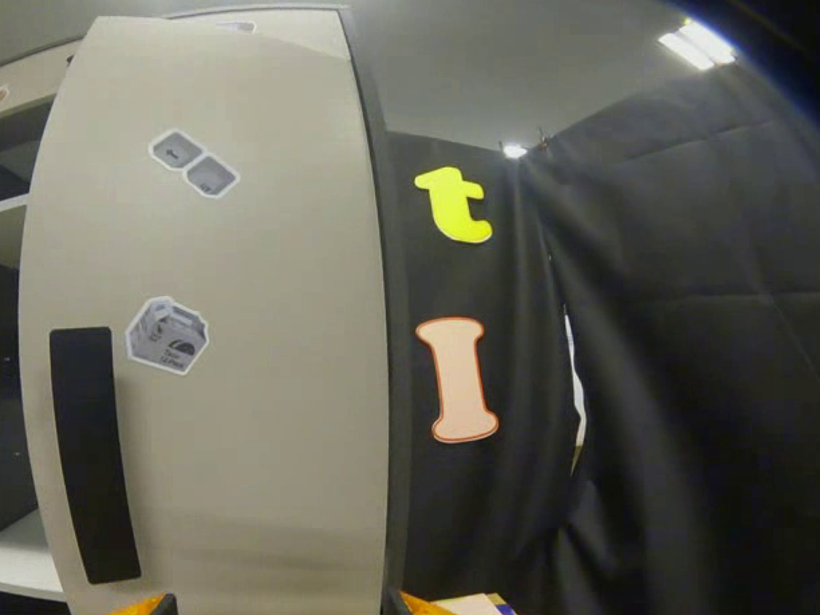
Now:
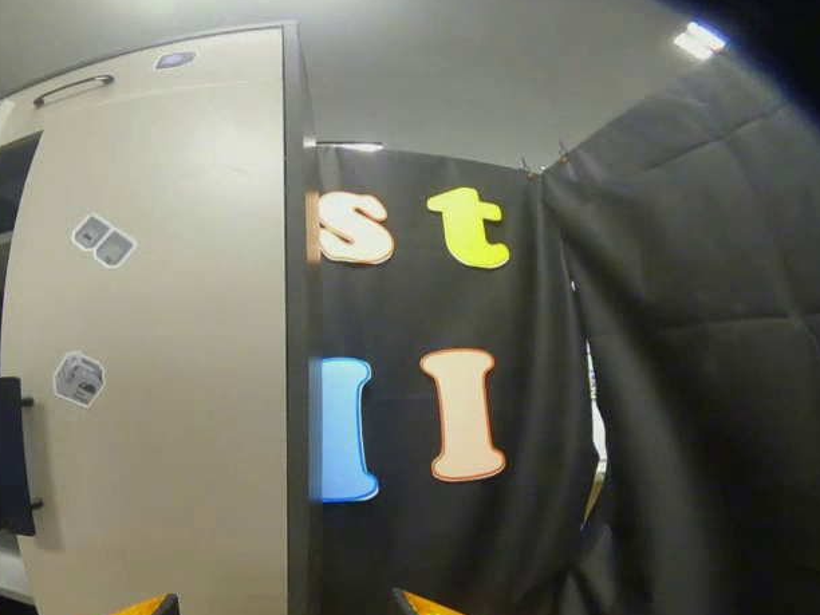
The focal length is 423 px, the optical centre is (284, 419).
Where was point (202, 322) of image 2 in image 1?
[307, 283]
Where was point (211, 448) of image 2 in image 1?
[318, 407]
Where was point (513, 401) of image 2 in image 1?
[501, 367]
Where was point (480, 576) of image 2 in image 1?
[480, 531]
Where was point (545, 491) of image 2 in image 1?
[534, 451]
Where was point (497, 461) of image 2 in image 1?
[491, 423]
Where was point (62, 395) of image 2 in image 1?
[142, 359]
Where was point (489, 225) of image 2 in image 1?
[473, 203]
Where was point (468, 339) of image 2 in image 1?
[458, 309]
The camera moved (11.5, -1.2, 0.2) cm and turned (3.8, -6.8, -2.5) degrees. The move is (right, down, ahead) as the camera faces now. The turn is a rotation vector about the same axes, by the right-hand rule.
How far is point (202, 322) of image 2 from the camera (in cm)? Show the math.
Match in image 1: (307, 283)
Lens distortion: too large to triangulate
Estimated depth ~ 29.6 cm
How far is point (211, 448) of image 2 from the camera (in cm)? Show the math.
Match in image 1: (318, 407)
Lens distortion: small
With the camera's turn undone = (318, 407) rotated by (-3.8, 6.8, 2.5) degrees = (369, 438)
Parallax in x = 369 - 211 = 158 px
Pixels from centre = 369 - 284 = 85 px
Depth = (focal length * move right - pixels from centre * move ahead) / parallax = (423 * 11.5 - 85 * 0.2) / 158 = (4864.5 - 17) / 158 = 4847.5 / 158 = 30.7 cm
